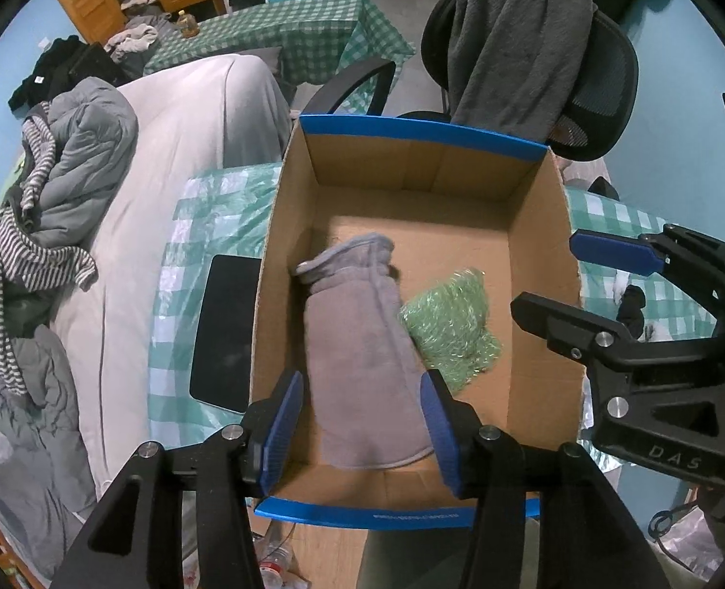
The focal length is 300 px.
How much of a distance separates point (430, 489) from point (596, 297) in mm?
303

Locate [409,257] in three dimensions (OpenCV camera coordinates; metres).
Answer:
(0.048, -0.038, 0.302)

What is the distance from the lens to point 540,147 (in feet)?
0.676

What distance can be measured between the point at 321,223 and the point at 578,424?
0.303 metres

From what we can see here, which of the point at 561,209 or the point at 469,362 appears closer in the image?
the point at 561,209

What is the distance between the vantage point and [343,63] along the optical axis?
42.68 inches

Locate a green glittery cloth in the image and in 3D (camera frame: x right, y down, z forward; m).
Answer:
(451, 330), at (0.083, 0.033, 0.268)

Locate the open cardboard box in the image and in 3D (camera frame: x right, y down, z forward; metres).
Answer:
(535, 281), at (0.162, -0.012, 0.245)

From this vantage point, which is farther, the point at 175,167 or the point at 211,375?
the point at 175,167

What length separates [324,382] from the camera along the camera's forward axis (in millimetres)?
235

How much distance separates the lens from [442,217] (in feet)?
1.017

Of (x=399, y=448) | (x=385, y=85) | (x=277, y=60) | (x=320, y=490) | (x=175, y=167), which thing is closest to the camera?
(x=320, y=490)

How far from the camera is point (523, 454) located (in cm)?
6.7

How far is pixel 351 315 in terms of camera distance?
233 mm

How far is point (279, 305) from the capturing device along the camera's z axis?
22.1cm

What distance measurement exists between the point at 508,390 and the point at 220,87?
3.411 ft

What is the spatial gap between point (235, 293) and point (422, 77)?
1580 mm

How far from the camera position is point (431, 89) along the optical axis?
4.059ft

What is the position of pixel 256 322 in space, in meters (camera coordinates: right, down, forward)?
(-0.067, 0.018, 0.179)

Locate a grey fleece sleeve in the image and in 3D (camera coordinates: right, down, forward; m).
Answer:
(361,354), at (-0.001, 0.047, 0.232)

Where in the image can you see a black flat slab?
(226,330)
